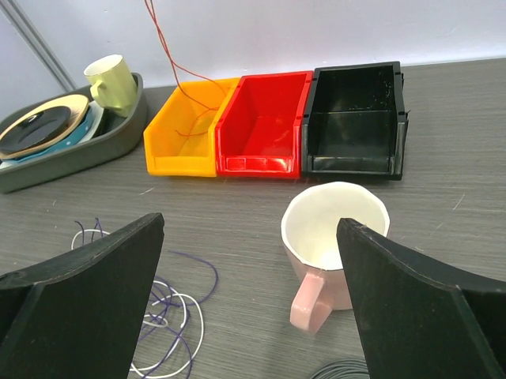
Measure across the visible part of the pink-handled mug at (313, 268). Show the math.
Physical size: about 11.8 cm
Opposite edges: (290, 317), (354, 184)
Size in pixels = sqrt((354 - 290)^2 + (317 - 184)^2) = 148 px
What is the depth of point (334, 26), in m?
0.58
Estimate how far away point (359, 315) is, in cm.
11.9
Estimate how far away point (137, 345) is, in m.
0.33
